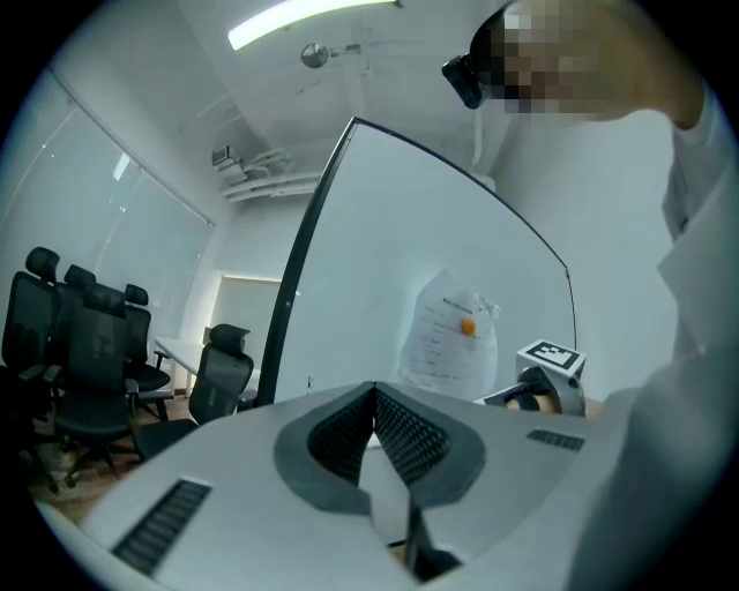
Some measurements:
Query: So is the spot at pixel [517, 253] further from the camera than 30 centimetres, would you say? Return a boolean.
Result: True
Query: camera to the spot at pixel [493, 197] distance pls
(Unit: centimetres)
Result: 42.7 centimetres
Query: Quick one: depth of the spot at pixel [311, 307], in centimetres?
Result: 20.2 centimetres
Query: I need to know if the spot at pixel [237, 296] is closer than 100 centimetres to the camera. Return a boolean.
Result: False
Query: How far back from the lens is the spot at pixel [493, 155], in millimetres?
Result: 1401 millimetres
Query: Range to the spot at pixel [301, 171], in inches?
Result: 64.2 inches
